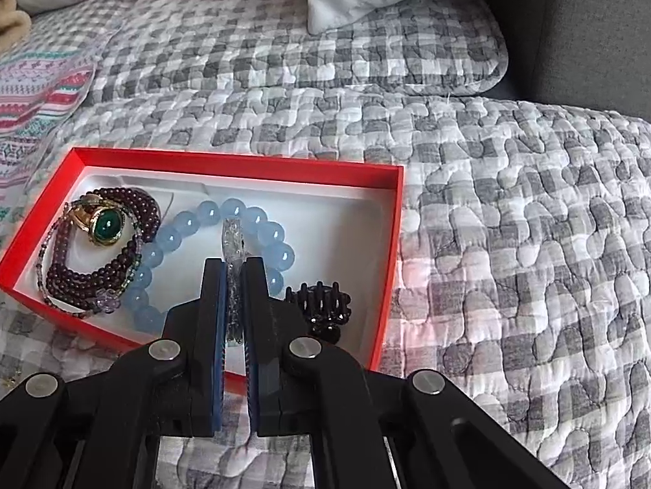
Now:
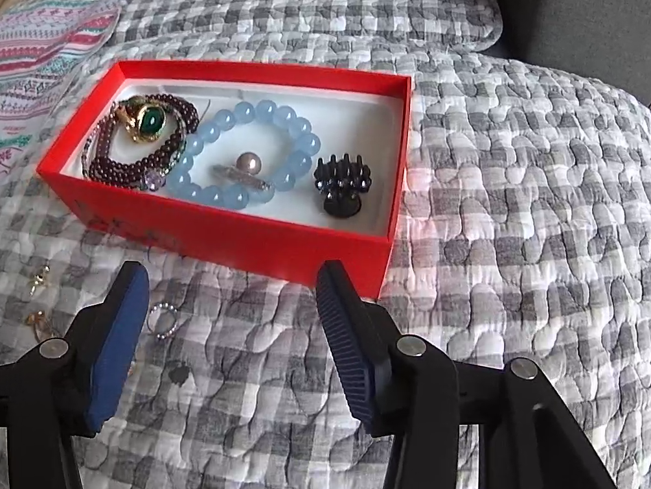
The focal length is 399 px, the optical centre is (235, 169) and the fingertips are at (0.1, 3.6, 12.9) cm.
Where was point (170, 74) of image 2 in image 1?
[130, 164]
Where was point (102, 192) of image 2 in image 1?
[54, 313]
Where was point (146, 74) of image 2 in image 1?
[105, 162]
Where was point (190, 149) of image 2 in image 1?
[147, 262]
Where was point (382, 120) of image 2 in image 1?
[369, 216]
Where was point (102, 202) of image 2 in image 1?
[58, 318]
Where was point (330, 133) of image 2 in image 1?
[307, 236]
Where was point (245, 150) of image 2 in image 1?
[211, 255]
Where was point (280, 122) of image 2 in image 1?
[248, 227]
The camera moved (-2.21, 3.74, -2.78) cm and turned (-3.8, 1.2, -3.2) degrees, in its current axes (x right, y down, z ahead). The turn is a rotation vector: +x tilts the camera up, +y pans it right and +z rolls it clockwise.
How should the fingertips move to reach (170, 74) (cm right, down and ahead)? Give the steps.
Same point in image 1: (130, 164)
Lens distortion: small
With the camera's turn undone = (130, 164) rotated by (3.8, -1.2, 3.2) degrees = (122, 131)
Shift in y = 131 - 74 = 57 px
Pixels from centre = 131 - 169 = -38 px
Depth = (focal length * move down - pixels from centre * move ahead) / shift = (399 * 3.74 - (-38) * (-2.78)) / 57 = (1492.26 - 105.64) / 57 = 1386.62 / 57 = 24.3 cm
Right of the camera ≈ -4.0 cm
Down from the camera ≈ -5.9 cm
Offset = (right, down, depth) - fingertips = (-4.0, -5.9, 24.3) - (0.1, 3.6, 12.9) = (-4.1, -9.5, 11.4) cm
Would closing now pinch that exact spot? no
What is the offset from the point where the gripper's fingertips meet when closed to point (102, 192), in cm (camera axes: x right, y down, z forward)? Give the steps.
Same point in image 1: (54, 313)
Lens distortion: too large to triangulate
Estimated depth ≈ 18.2 cm
Right of the camera ≈ -6.3 cm
Down from the camera ≈ 1.1 cm
Offset = (right, down, depth) - fingertips = (-6.3, 1.1, 18.2) - (0.1, 3.6, 12.9) = (-6.4, -2.5, 5.3) cm
Would closing now pinch that exact spot? no
